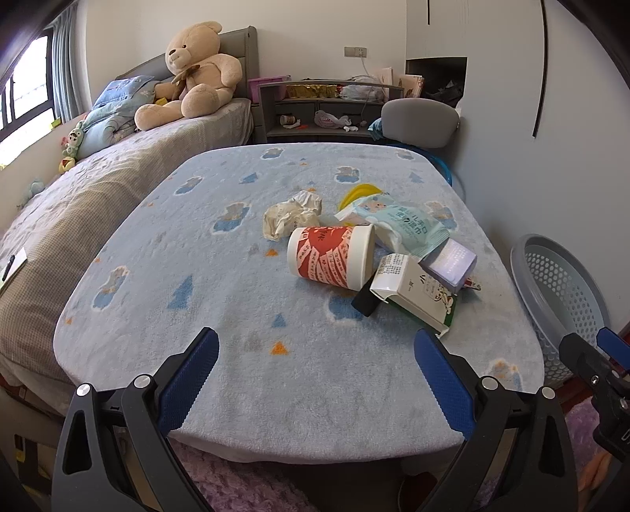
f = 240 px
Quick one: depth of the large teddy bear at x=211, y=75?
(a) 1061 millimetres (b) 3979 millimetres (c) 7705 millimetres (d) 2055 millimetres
a
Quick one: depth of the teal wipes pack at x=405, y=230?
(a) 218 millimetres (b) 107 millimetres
a
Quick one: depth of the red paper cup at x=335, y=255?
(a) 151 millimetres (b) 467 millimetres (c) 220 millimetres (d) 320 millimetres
c
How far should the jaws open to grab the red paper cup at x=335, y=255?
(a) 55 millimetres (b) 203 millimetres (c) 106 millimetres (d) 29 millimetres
a
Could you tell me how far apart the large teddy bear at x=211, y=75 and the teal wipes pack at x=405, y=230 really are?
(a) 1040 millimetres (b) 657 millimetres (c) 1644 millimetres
c
